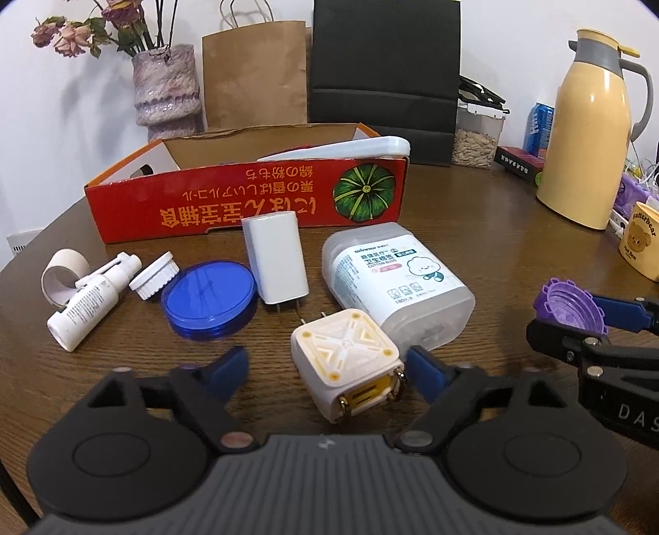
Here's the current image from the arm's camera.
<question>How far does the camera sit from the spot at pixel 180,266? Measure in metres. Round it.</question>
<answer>The estimated depth of the spot at pixel 180,266 from the camera is 0.25 m.</answer>
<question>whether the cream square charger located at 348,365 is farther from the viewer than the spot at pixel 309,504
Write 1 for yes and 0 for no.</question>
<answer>1</answer>
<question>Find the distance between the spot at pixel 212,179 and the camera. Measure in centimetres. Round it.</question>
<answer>The depth of the spot at pixel 212,179 is 25 cm.</answer>
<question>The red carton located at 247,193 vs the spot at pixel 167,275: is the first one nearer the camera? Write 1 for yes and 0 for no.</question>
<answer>0</answer>
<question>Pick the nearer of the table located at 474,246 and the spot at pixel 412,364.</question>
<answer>Between the table located at 474,246 and the spot at pixel 412,364, the lens is nearest to the spot at pixel 412,364.</answer>
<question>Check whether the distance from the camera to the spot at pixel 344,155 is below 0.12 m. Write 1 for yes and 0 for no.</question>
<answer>0</answer>
